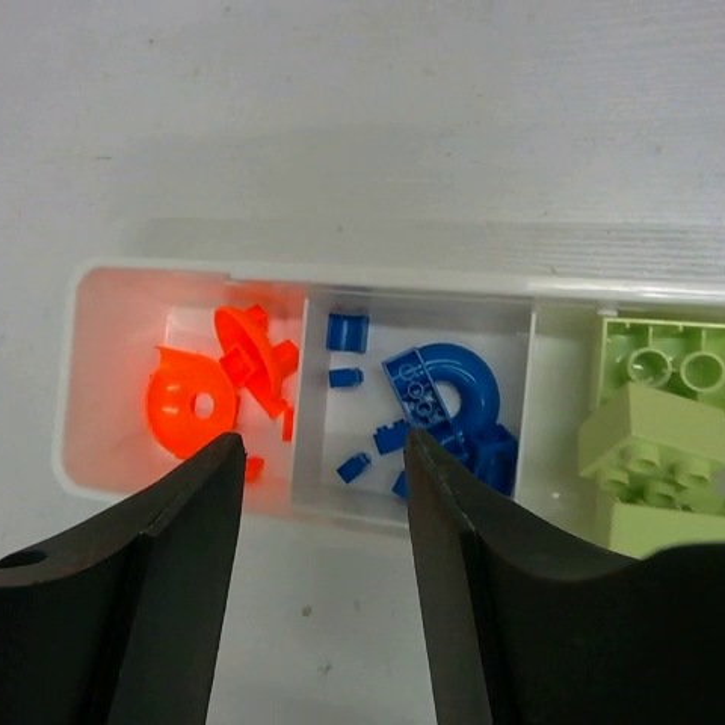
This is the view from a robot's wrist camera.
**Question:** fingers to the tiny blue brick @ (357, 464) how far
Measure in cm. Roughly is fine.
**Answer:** about 11 centimeters

